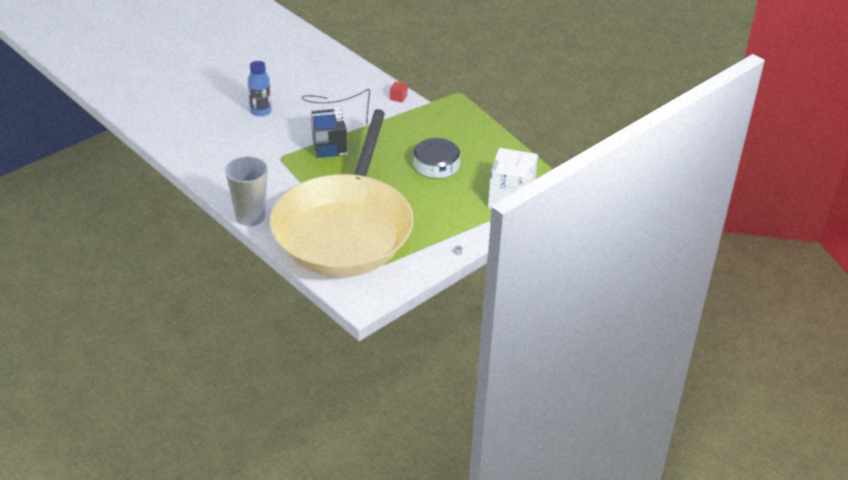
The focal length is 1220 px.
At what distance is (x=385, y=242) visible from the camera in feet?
6.764

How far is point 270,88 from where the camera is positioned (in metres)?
2.322

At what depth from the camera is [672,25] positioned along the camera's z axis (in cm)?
413.8

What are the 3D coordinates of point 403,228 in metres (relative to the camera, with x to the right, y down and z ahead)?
(-0.035, -0.019, 2.062)

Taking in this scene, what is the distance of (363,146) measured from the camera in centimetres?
218.0

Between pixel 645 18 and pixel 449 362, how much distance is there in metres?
1.768

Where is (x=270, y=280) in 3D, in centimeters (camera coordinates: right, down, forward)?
(-39.4, 10.4, 312.9)

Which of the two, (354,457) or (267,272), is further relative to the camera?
(267,272)

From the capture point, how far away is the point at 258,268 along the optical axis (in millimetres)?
3162

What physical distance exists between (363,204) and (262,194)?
0.606 feet

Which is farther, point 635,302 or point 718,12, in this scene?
point 718,12

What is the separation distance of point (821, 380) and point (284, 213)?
4.934 feet

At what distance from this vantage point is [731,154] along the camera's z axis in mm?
1835

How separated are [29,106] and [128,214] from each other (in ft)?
1.371

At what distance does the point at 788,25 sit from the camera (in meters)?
2.890

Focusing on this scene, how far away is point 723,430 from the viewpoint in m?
2.792

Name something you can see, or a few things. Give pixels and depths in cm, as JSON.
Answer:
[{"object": "pan", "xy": [343, 218], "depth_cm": 210.6}, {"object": "cup", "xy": [248, 189], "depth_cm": 202.9}]

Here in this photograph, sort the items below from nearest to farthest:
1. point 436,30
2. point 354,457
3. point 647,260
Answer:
1. point 647,260
2. point 354,457
3. point 436,30
